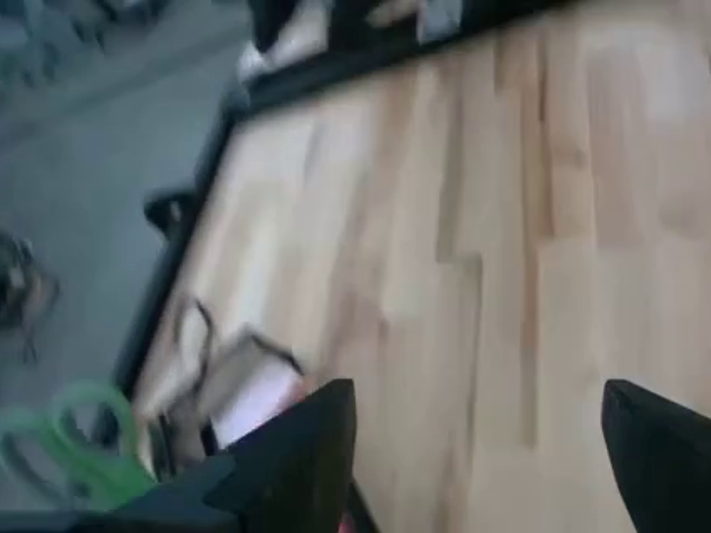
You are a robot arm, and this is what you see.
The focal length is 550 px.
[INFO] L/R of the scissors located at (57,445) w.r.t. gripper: left
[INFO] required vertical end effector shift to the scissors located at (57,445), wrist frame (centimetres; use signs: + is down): 13.5
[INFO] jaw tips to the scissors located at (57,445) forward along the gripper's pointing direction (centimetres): 16.7
